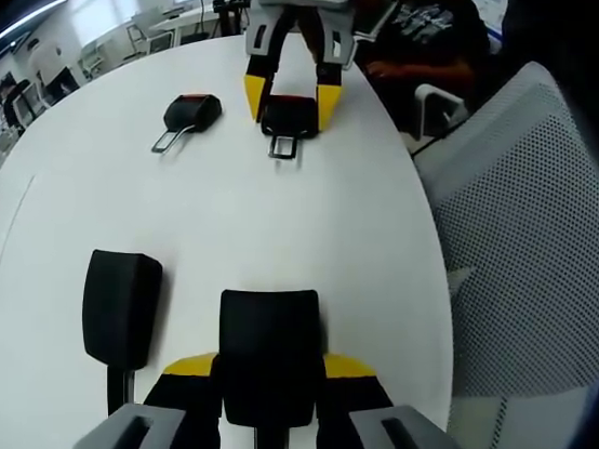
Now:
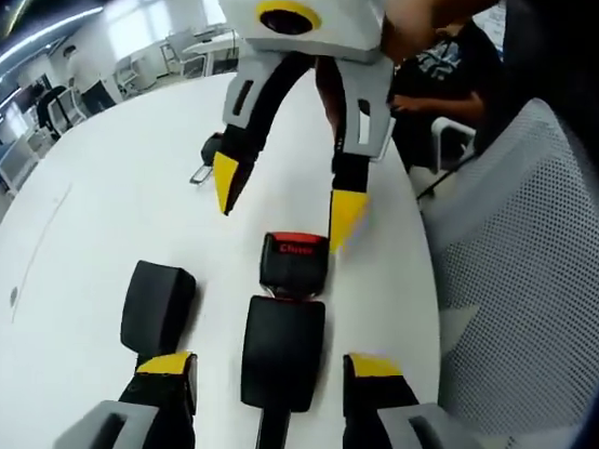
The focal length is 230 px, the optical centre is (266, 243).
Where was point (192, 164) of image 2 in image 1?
[155, 134]
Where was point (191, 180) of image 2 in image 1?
[154, 149]
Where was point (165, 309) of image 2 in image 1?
[128, 307]
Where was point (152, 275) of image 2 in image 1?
[109, 266]
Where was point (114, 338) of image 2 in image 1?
[79, 345]
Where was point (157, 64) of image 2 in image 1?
[123, 46]
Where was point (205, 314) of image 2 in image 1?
[177, 306]
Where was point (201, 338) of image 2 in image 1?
[175, 335]
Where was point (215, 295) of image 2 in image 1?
[186, 280]
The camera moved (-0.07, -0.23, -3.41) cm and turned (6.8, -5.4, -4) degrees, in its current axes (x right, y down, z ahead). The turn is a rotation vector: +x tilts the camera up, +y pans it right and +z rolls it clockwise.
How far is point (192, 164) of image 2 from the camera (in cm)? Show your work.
Same point in image 1: (155, 134)
Lens distortion: too large to triangulate
Depth by eye ≈ 27.8 cm
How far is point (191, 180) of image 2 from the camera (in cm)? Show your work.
Same point in image 1: (154, 149)
Lens distortion: too large to triangulate
Depth by eye ≈ 24.6 cm
